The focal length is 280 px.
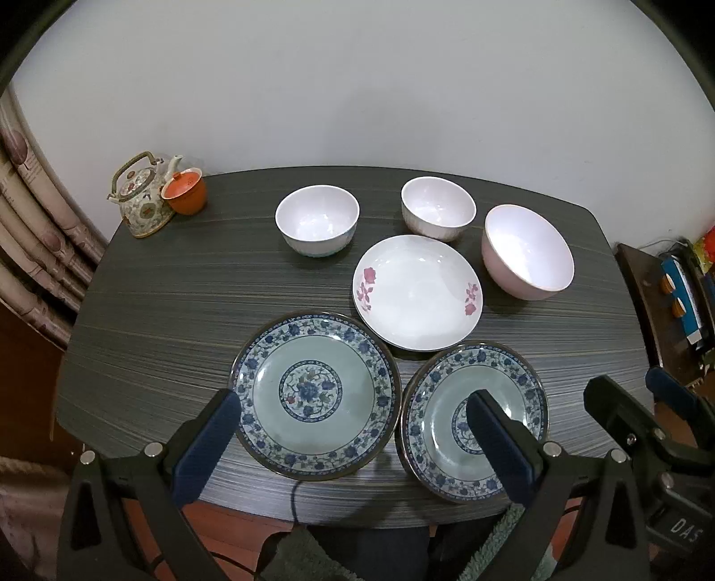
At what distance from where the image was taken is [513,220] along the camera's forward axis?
0.39 meters

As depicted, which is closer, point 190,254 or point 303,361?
point 303,361

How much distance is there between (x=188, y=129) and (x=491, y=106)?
2.024 ft

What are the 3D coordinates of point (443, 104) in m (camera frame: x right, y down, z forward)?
(0.170, -0.385, 0.389)

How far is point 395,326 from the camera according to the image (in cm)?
33.7

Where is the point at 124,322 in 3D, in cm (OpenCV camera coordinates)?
(-37.0, 2.0, 33.1)

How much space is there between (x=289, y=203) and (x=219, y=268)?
147 mm

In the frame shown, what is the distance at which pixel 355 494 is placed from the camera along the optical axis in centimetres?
25.0

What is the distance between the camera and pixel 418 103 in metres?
0.40

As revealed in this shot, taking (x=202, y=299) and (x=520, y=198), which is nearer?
(x=202, y=299)

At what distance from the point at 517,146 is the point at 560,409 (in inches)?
20.32

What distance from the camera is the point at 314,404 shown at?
29.9cm

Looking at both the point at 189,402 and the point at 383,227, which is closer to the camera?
the point at 189,402

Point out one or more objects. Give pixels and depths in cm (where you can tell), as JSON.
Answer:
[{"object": "ribbed white bowl", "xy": [438, 207], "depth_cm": 44.6}, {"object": "curtain", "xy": [31, 233]}, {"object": "large pink bowl", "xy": [527, 252]}, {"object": "dark table", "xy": [170, 286], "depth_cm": 36.5}, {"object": "patterned teapot", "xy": [143, 196], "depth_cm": 37.1}, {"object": "orange cup", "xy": [185, 190]}]

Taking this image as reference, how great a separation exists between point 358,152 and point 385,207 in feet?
0.51

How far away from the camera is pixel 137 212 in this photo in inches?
14.89

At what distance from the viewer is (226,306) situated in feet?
1.15

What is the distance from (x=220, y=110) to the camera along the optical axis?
39.1 centimetres
